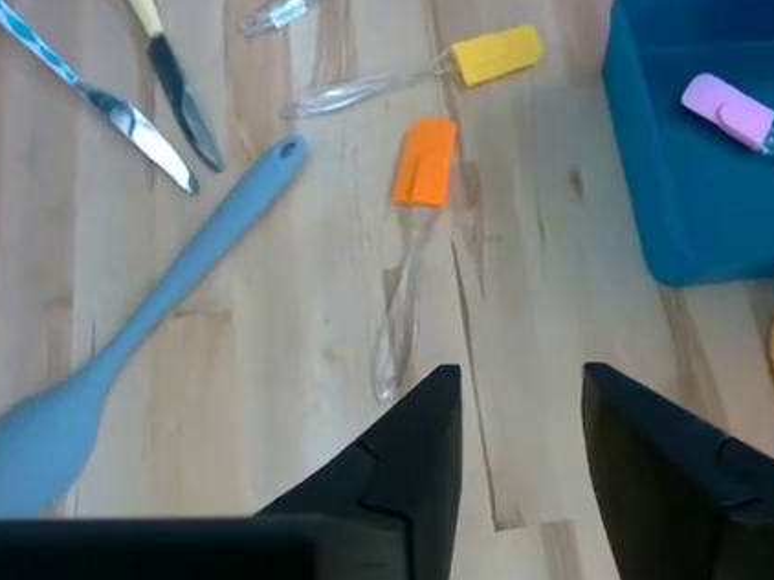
Suppose the picture is drawn on a screen starting at its bottom row. Which shows up first, the utensil at pixel [21, 468] or the knife at pixel [131, 122]?
the utensil
Treating the image as a 2D array with row 0 at the bottom, is the utensil at pixel [21, 468] in a lower-numbered row than the knife at pixel [131, 122]?
yes
